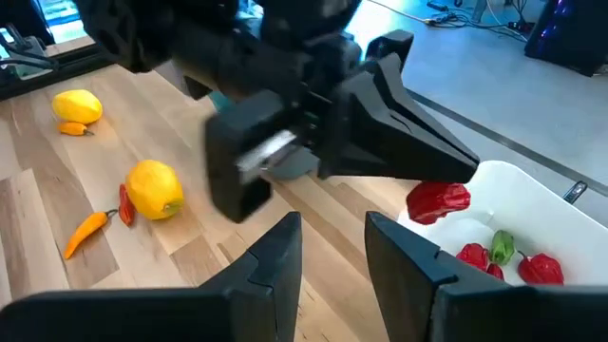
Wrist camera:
1. Which side border of the image, left or right, has more space between it and the green pepper at x=503, y=245?
left
2. If horizontal pixel positions are counted from the image's left edge, is the red chili pepper at x=539, y=269's value smaller or larger than the gripper's?
larger
3. Seen from the camera, does reaching the yellow lemon at x=153, y=184 from its right put the hand between the green pepper at x=503, y=245 and the yellow lemon at x=153, y=184?
yes
4. With the camera turned upside down around its lens axis, which side of the yellow lemon at x=153, y=184 would the red chili pepper at x=539, y=269 be on, right or left?
left
